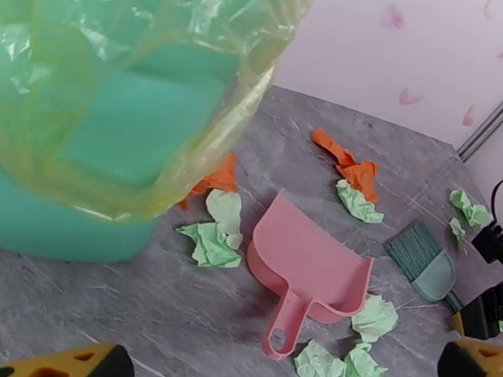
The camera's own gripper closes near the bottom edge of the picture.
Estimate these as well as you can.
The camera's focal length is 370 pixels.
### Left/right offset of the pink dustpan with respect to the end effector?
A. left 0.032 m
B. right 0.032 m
B.

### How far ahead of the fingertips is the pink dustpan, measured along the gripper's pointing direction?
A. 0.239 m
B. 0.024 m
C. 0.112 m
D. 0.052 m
A.

